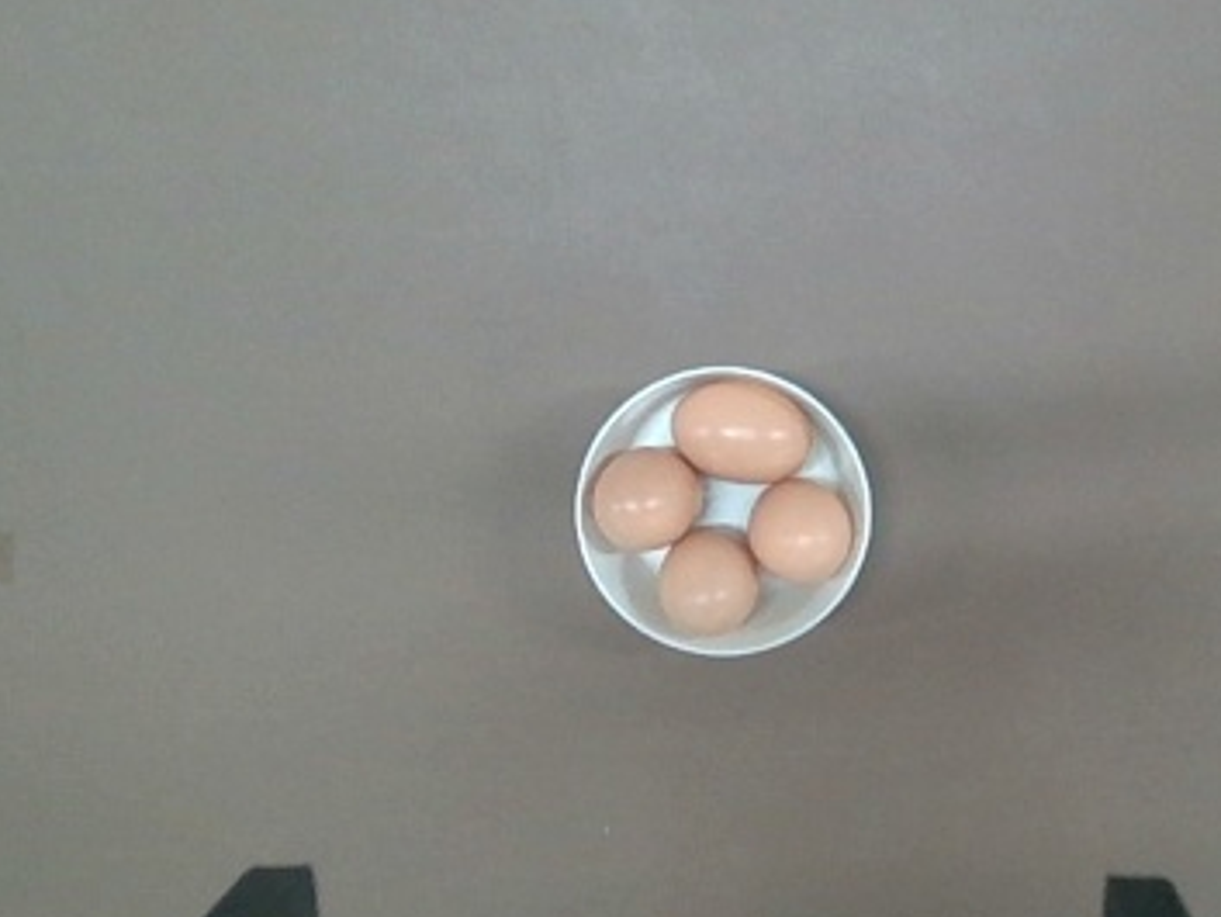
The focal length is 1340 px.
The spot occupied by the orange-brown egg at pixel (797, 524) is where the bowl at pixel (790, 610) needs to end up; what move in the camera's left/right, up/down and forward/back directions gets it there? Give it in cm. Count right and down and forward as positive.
[+0.3, -3.7, -1.4]
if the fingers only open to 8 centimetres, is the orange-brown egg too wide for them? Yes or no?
No.
